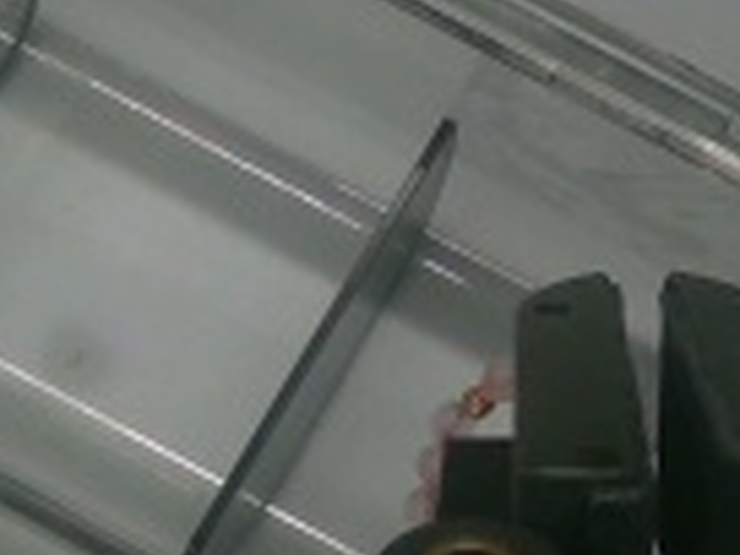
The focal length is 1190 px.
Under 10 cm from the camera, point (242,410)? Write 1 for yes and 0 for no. 0
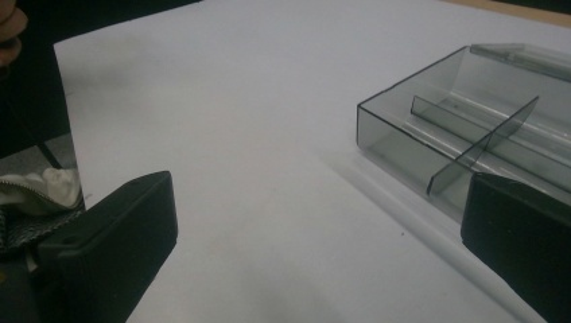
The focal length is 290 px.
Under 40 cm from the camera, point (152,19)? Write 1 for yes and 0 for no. 0
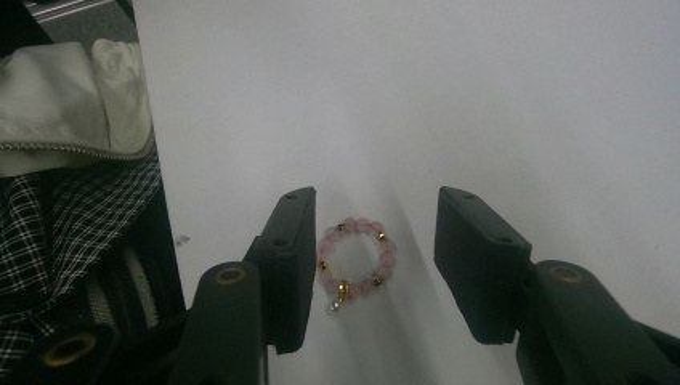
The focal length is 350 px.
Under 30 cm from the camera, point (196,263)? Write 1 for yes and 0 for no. 1
